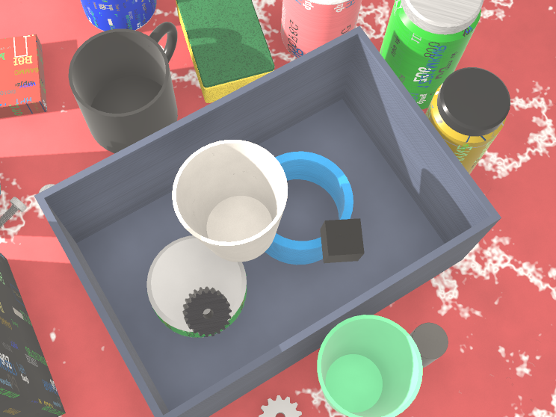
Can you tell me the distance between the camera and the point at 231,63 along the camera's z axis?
2.402 feet

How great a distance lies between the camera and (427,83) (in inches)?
27.82

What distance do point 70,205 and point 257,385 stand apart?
21.8cm

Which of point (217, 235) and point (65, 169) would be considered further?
point (65, 169)

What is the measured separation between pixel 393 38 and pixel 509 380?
0.32 metres

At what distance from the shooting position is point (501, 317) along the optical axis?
0.70 m

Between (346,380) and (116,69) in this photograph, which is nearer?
(346,380)

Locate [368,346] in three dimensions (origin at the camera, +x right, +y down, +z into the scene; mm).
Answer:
(76, 116, 652)

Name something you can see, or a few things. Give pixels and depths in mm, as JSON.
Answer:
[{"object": "sponge", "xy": [223, 37], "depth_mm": 741}, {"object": "can", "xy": [190, 274], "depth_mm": 663}, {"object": "cup", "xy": [231, 198], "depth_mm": 670}, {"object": "jar", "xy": [469, 112], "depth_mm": 606}]

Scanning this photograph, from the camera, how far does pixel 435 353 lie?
62.9 centimetres

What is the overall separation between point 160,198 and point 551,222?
0.37m

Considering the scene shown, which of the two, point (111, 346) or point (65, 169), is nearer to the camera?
point (111, 346)

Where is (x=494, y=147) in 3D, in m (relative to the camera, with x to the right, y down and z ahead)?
(0.211, -0.059, 0.754)

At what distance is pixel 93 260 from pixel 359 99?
285 millimetres

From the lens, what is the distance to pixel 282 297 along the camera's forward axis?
0.69 meters

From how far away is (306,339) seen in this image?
1.899 ft

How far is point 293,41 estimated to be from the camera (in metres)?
0.75

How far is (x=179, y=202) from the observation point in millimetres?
600
